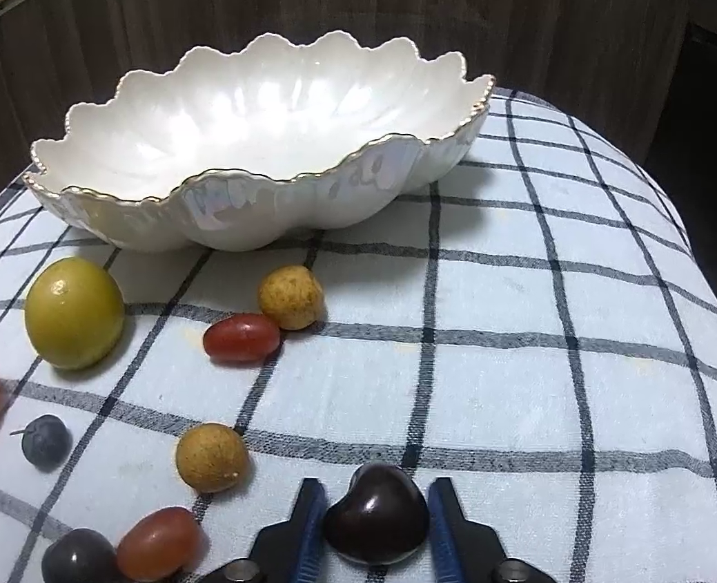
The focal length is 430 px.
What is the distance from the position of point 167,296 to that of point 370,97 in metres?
0.225

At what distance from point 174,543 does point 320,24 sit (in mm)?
759

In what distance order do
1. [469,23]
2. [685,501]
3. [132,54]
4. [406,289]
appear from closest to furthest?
[685,501] → [406,289] → [469,23] → [132,54]

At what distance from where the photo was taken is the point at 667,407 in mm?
131

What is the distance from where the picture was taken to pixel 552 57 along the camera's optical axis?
608mm

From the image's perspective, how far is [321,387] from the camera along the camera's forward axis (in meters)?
0.152

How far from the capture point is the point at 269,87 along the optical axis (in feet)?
1.109

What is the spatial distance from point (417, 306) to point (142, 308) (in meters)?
0.129

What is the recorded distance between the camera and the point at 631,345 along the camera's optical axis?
0.514 ft

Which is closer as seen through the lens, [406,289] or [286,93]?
[406,289]

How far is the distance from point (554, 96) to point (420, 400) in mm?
732

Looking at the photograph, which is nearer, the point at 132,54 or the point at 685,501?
the point at 685,501

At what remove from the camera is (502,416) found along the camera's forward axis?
0.138 metres

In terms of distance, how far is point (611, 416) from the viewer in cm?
13.3

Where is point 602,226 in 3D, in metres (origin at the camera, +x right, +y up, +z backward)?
(0.144, 0.045, -0.224)

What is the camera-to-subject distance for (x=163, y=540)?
95mm

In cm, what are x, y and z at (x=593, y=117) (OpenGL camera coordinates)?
(42.6, 35.0, -66.5)

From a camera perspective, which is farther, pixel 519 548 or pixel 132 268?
pixel 132 268

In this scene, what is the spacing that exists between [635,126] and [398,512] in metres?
0.849

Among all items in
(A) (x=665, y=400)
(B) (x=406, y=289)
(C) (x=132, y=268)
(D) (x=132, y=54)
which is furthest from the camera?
(D) (x=132, y=54)

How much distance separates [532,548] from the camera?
0.336ft

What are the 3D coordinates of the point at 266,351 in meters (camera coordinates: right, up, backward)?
(-0.035, -0.022, -0.157)

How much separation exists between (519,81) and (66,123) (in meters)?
0.687
